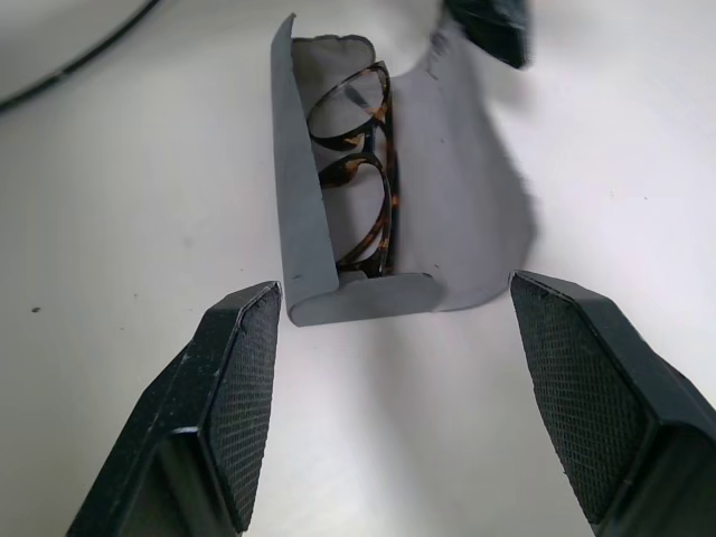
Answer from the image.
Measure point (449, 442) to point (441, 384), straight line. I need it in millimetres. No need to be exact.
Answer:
21
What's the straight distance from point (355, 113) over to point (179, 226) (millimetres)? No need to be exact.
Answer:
101
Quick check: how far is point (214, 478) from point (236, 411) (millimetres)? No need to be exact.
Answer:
10
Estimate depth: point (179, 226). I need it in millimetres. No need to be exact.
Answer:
194
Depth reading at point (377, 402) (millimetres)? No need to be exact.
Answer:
159
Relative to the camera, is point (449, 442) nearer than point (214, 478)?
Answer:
No
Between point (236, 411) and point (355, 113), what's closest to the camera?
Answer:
point (236, 411)
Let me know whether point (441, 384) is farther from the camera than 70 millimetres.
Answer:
Yes
